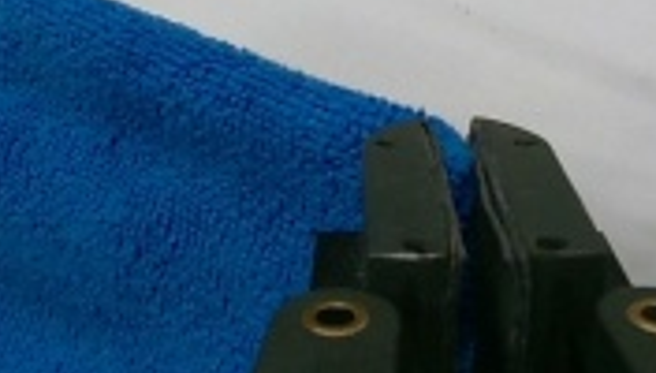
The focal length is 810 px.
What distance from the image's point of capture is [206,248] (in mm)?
137

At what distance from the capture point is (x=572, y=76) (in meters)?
0.26

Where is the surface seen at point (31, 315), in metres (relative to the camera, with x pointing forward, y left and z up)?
(0.167, 0.059, -0.025)

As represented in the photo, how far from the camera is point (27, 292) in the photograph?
0.548ft

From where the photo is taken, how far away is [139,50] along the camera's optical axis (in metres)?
0.15

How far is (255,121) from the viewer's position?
0.413 ft

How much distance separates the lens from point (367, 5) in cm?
31.4

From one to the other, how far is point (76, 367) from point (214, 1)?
8.42 inches

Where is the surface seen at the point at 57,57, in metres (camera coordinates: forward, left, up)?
(0.163, 0.053, 0.026)

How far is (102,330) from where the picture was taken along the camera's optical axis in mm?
156

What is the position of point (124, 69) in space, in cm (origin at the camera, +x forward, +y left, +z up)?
(15.5, 3.8, 2.2)

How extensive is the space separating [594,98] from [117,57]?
0.517 ft

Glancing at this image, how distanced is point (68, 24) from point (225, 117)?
1.96 inches

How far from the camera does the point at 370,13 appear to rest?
310 millimetres

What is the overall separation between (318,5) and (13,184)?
182 mm

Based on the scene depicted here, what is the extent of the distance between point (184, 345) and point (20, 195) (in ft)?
0.17

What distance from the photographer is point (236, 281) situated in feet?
0.43

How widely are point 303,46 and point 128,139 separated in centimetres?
15.9
